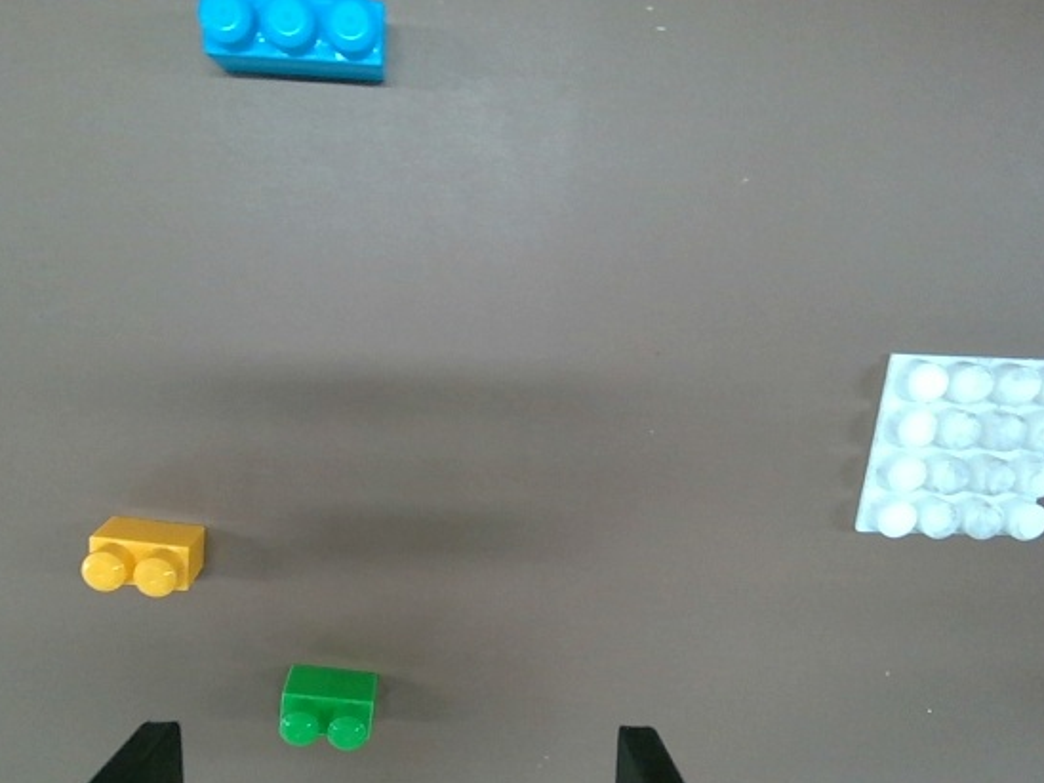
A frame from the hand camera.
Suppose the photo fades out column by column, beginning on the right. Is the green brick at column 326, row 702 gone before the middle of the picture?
no
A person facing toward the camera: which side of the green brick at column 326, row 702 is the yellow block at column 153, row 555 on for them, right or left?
right
